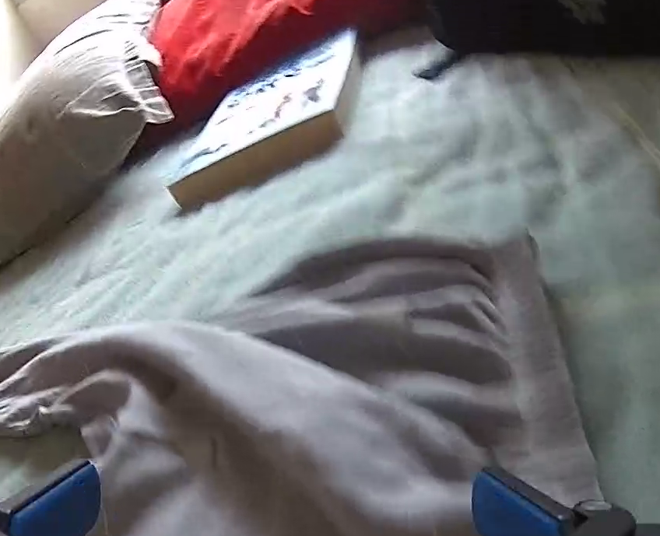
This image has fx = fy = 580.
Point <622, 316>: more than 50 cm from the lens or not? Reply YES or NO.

NO

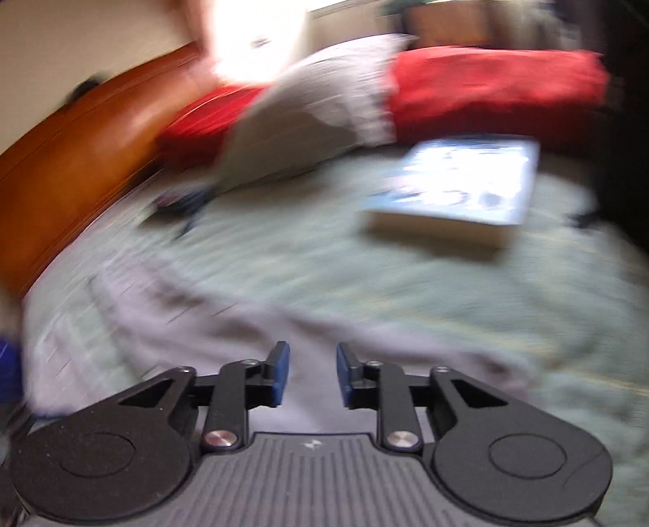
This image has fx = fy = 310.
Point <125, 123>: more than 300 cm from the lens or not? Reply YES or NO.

NO

